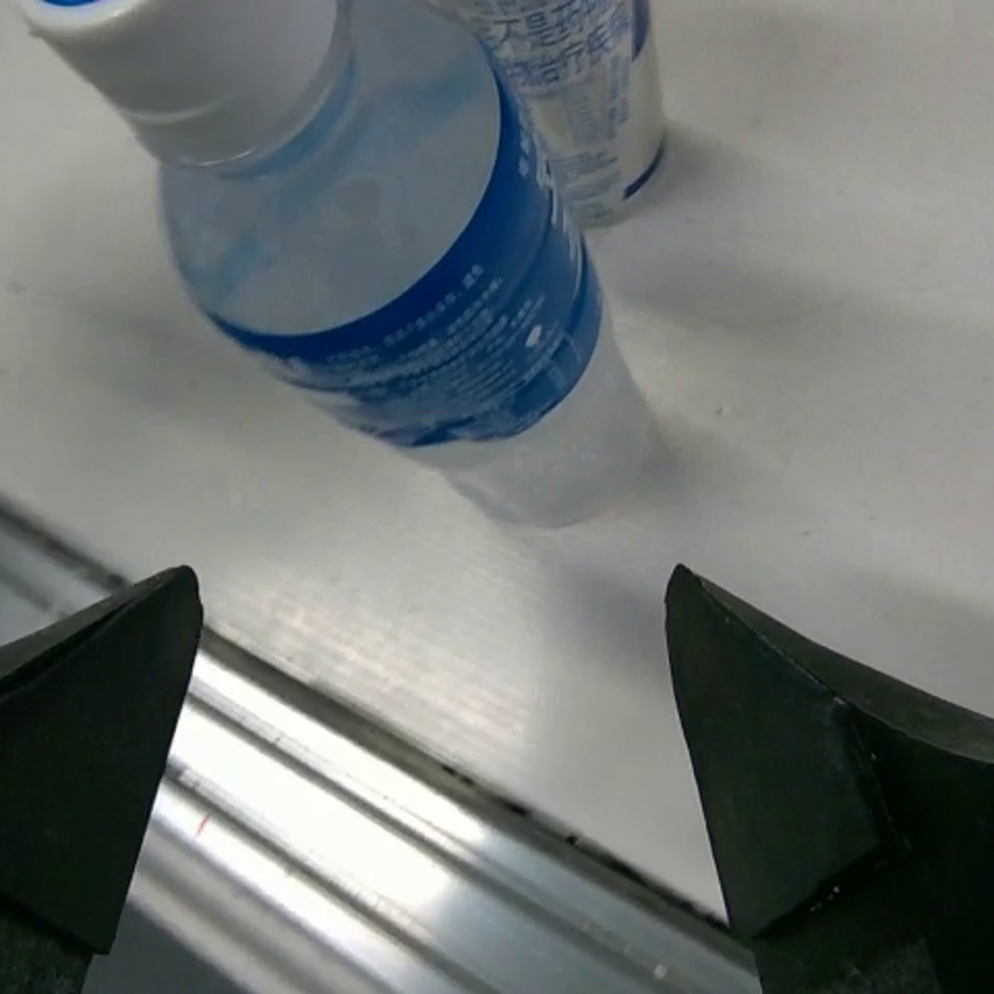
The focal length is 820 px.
Prompt: How far do I shift left or right to line up with the can at (576, 61)? (in metres) A rough figure will do. Positive means left.
Response: -0.03

Prompt: fingertips to the can at (576, 61), forward component along the gripper's pointing direction only? (in metres) A rough figure will do.
Response: 0.13

